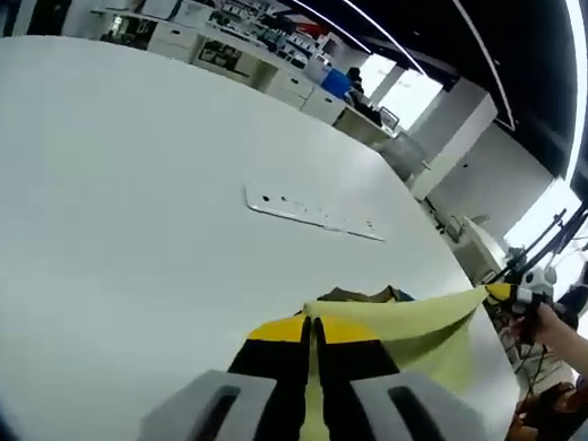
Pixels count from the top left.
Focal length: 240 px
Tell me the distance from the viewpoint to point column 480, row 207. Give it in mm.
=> The estimated depth of point column 480, row 207 from the camera is 3602 mm.
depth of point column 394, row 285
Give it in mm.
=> Measured from the camera, point column 394, row 285 is 357 mm away.
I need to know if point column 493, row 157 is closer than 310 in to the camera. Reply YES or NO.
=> YES
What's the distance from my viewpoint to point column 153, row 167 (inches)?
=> Seen from the camera, point column 153, row 167 lies at a depth of 9.9 in.
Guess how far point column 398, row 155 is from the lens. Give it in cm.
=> In camera coordinates, point column 398, row 155 has a depth of 254.7 cm.
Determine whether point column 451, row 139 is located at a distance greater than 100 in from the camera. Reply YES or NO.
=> YES
